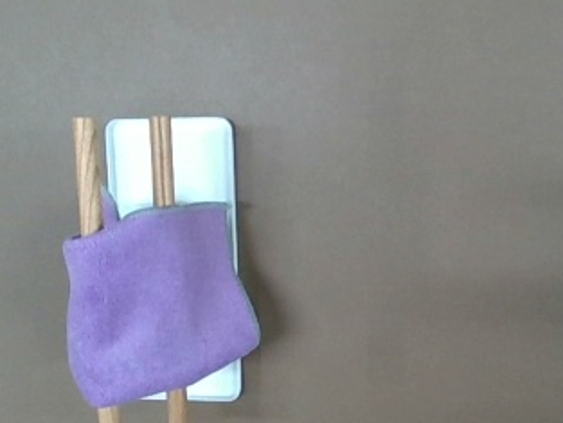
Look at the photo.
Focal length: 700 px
<question>What's the camera depth reading for the point at column 522, row 148?
A: 21.3 inches
B: 36.6 inches</question>
<answer>A</answer>
<question>Where along the depth axis is the point at column 518, row 148, counting from the camera?
A: 21.4 inches
B: 46.6 inches</question>
<answer>A</answer>
<question>camera to the point at column 173, row 414 distance pls
A: 20.0 inches
B: 33.1 inches</question>
<answer>A</answer>
<question>How far off is the point at column 274, row 323 from whoever took this picture?
A: 11.8 inches
B: 23.3 inches
C: 3.0 inches
D: 5.9 inches</question>
<answer>B</answer>
<question>Let me know the depth of the point at column 202, row 94.
A: 10.7 inches
B: 49.0 inches
C: 22.9 inches</question>
<answer>C</answer>
<question>the point at column 407, row 166 further than 10 inches from cam
A: Yes
B: No</question>
<answer>A</answer>
<question>What is the distance between the camera and the point at column 466, row 231?
A: 11.7 inches
B: 21.9 inches</question>
<answer>B</answer>
